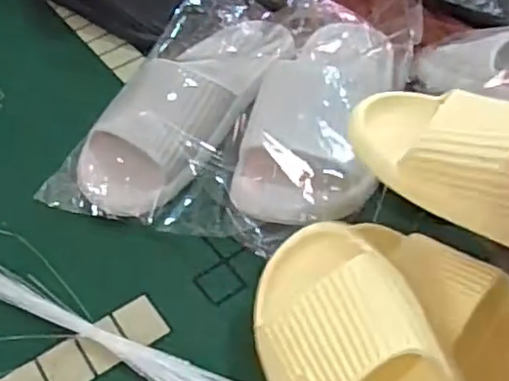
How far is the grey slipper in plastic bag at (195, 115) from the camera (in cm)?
61.0
